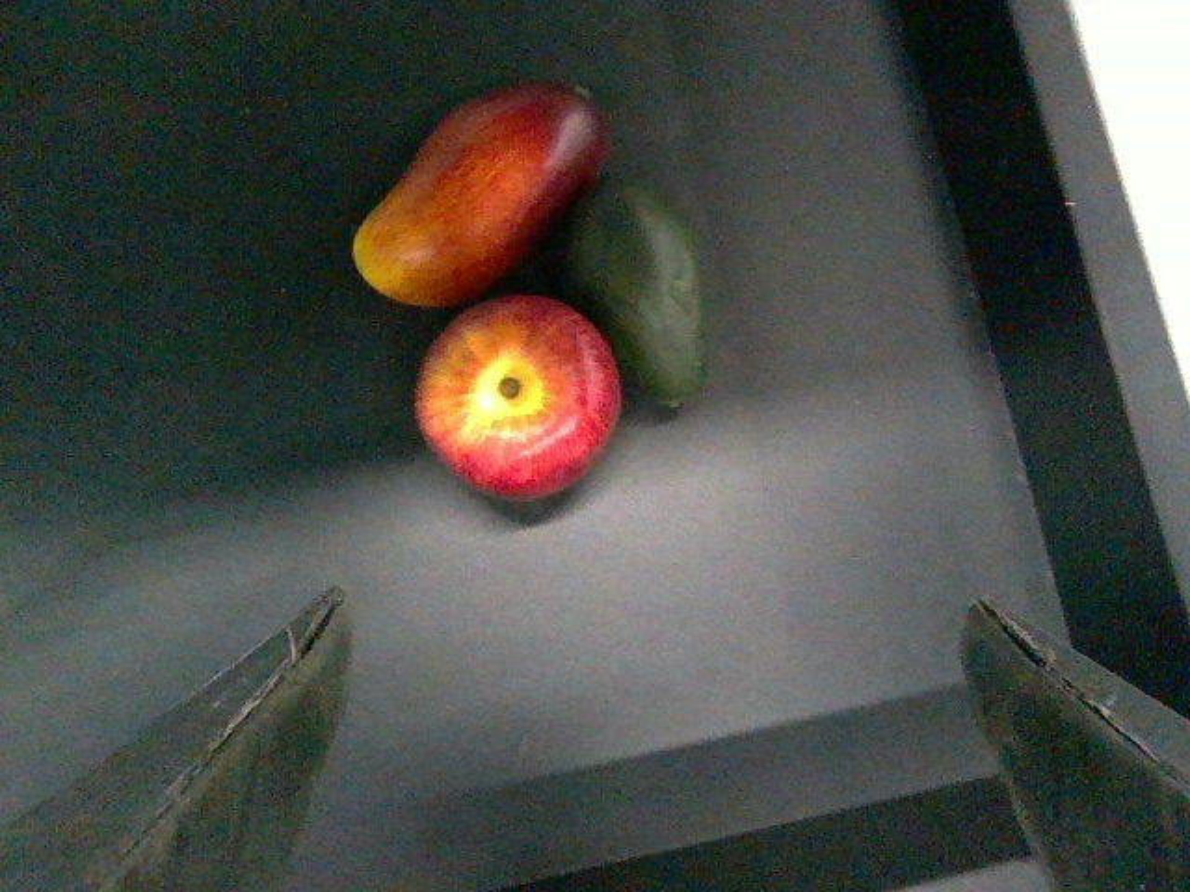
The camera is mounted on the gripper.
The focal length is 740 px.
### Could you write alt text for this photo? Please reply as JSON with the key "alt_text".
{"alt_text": "A red and yellow apple, an orange-red mango-like fruit and a dark green item grouped together on a dark grey surface, with two gripper fingers in the foreground."}

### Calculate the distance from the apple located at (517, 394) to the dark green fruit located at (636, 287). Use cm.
6.5

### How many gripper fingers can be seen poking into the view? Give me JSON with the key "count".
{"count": 2}

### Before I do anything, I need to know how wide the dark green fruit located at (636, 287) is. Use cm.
4.6

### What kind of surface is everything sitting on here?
The things are sitting on a plain dark grey surface with a raised edge.

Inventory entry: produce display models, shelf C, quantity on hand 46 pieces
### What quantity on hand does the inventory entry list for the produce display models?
46 pieces

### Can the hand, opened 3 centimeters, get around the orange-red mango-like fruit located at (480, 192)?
No.

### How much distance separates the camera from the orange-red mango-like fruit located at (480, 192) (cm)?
27.8

